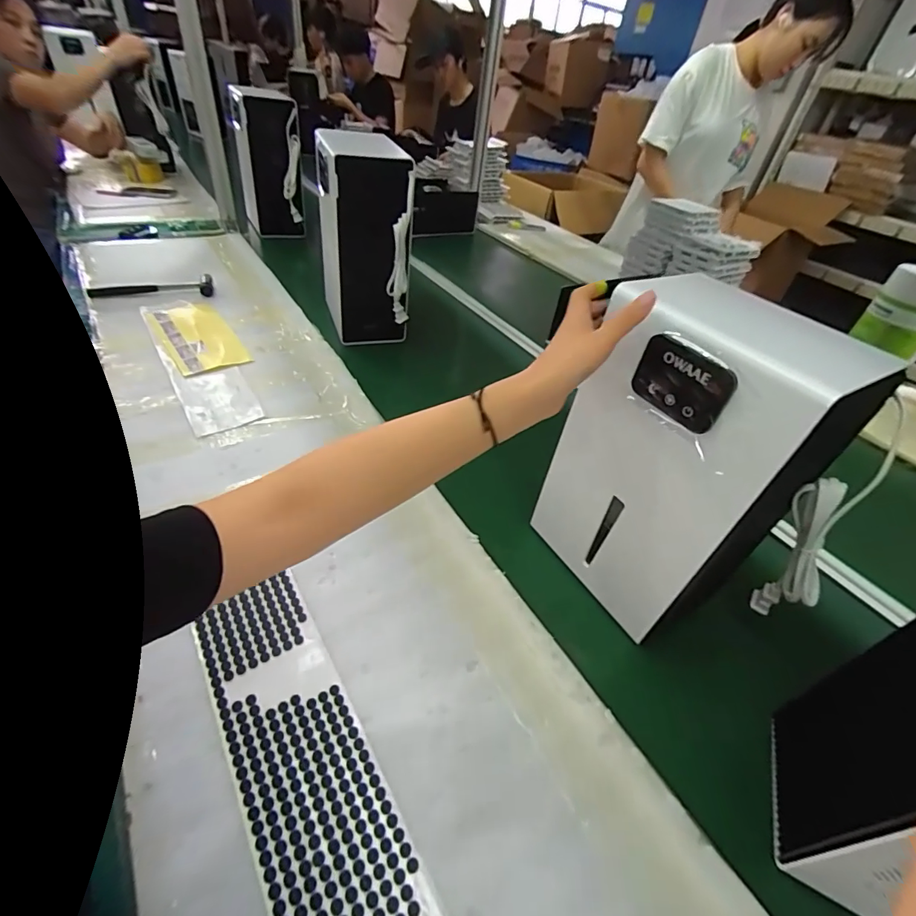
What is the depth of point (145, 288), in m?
1.001
